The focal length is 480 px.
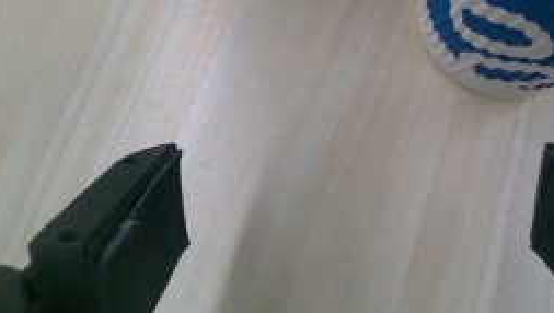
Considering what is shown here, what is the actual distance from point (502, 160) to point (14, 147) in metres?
0.16

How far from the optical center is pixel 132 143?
0.15 meters

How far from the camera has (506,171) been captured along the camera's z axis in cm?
15.0

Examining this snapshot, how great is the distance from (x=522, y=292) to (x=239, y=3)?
13.2 centimetres

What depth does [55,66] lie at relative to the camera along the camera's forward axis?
160mm

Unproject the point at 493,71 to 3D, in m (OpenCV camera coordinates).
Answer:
(0.063, -0.025, 0.133)

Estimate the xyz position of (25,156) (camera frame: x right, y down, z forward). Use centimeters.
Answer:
(-7.8, 0.0, 15.4)

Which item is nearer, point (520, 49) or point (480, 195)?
point (520, 49)

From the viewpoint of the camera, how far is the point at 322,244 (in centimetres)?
14.7

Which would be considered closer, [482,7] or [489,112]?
[482,7]

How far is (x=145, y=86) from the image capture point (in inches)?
6.24

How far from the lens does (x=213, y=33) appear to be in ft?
0.53

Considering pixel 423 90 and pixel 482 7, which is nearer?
pixel 482 7

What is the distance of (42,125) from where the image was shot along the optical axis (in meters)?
0.16

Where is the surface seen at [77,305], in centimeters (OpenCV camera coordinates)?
(-2.7, 2.0, 6.8)

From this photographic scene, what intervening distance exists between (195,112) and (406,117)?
6.9 cm

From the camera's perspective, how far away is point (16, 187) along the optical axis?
152 mm

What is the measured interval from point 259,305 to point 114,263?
0.08 meters

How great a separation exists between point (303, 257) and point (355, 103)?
5.2cm

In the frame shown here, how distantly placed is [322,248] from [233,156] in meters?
0.04

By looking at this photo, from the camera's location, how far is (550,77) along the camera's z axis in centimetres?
12.7
